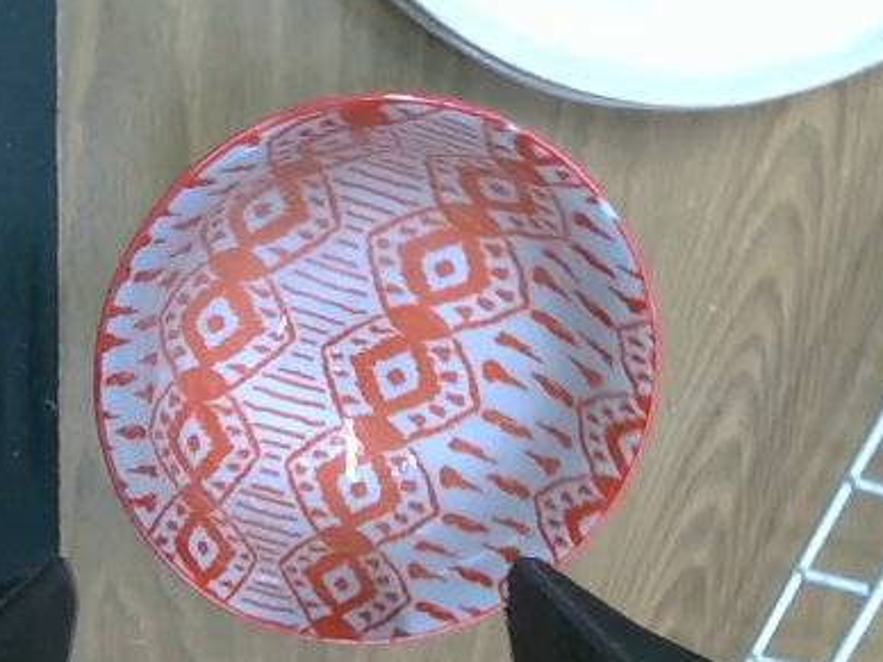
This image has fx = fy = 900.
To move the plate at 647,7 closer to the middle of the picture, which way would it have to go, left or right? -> left
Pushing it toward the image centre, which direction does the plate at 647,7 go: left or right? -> left
